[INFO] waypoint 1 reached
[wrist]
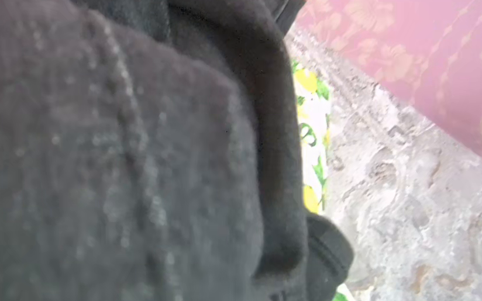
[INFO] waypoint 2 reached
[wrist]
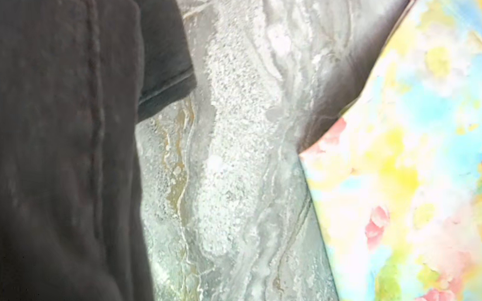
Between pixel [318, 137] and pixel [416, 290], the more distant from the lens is pixel [416, 290].
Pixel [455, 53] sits 36.2 cm from the camera.
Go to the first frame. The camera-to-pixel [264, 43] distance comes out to 11.1 cm.
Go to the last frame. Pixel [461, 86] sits 36.3 cm from the camera.
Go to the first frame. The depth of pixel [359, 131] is 42.0 cm.
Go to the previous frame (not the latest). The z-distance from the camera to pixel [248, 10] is 10.9 cm.
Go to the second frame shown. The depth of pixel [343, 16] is 32.4 cm.
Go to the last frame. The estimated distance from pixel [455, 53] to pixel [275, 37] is 15.0 cm.
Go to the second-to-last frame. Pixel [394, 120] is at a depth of 46.6 cm.
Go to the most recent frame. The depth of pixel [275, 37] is 29.1 cm.
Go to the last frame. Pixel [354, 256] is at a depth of 34.7 cm.
